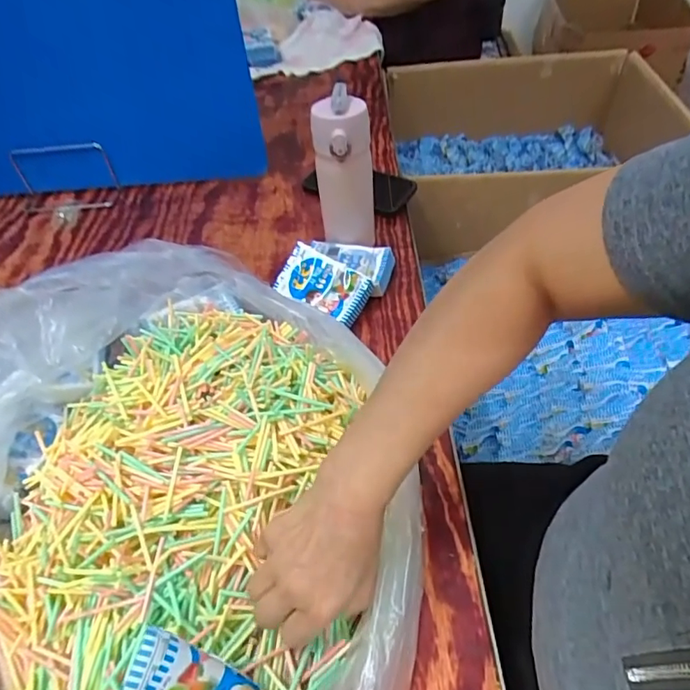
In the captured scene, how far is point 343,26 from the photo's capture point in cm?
138.5

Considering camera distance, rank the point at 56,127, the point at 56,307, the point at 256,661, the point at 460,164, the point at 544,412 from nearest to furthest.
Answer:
the point at 256,661
the point at 56,307
the point at 544,412
the point at 56,127
the point at 460,164

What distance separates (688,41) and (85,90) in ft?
5.833

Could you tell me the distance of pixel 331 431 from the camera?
1.558 ft

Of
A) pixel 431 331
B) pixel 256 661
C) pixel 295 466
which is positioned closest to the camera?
pixel 431 331

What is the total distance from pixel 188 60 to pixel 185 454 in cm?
68.9

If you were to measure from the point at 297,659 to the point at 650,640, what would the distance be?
27.3 centimetres

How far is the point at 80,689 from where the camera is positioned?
1.216ft

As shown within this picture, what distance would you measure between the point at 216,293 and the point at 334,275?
0.141 metres

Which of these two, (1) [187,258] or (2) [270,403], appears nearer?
(2) [270,403]

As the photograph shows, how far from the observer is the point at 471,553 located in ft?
1.448

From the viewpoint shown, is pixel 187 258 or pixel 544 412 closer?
pixel 187 258

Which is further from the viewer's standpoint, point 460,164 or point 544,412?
point 460,164

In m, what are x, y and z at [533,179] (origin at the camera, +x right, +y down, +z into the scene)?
(0.315, -0.277, 0.865)

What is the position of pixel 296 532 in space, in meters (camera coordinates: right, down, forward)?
(-0.034, 0.133, 0.366)

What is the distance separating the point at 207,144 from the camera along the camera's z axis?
3.367ft

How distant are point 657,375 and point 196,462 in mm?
668

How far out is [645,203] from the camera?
0.834 feet

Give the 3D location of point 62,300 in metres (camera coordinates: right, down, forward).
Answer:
(-0.288, -0.045, 0.527)

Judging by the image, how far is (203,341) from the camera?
0.537 m

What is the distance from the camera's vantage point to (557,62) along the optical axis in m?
1.237

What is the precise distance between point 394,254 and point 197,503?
15.75 inches

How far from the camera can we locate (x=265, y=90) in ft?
3.604
